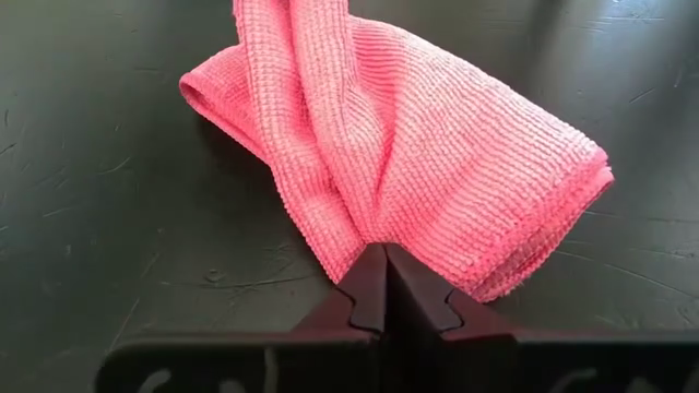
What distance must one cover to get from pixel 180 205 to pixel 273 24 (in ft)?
0.238

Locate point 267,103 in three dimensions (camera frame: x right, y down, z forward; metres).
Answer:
(-0.029, -0.032, 0.118)

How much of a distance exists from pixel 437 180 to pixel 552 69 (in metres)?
0.114

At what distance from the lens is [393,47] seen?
123 millimetres

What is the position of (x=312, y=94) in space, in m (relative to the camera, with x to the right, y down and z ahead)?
(-0.013, -0.035, 0.118)

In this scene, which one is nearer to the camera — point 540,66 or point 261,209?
point 261,209

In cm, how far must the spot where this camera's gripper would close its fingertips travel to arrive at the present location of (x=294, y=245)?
3.3

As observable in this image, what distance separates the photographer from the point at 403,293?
7.9 centimetres

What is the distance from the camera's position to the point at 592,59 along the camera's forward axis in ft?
0.583

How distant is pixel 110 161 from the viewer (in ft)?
0.447

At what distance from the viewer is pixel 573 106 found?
0.160m

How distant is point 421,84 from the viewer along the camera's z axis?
11.6 cm

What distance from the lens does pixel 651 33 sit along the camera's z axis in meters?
0.190

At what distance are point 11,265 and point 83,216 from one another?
2.4 cm

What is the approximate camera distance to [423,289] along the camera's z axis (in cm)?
7.4

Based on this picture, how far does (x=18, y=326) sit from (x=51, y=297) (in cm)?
1.1

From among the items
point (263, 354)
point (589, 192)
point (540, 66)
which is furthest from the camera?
point (540, 66)

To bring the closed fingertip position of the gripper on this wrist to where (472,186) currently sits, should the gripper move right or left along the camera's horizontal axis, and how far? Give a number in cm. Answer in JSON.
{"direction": "right", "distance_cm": 2.5}

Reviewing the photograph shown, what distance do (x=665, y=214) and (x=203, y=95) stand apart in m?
0.183

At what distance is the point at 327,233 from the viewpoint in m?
0.113

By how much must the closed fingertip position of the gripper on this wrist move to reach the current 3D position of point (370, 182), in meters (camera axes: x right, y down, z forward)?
(-0.004, -0.024, 0.003)

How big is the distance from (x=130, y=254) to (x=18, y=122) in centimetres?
8.5

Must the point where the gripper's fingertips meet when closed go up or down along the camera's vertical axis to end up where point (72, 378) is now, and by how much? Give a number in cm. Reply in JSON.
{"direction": "down", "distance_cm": 3.1}

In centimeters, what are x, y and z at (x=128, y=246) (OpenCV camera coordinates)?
(-7.6, 1.6, 11.9)

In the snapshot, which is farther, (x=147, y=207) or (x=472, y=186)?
(x=147, y=207)

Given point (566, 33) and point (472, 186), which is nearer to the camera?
point (472, 186)

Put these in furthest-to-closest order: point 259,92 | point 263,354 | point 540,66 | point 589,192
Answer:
point 540,66 → point 259,92 → point 589,192 → point 263,354
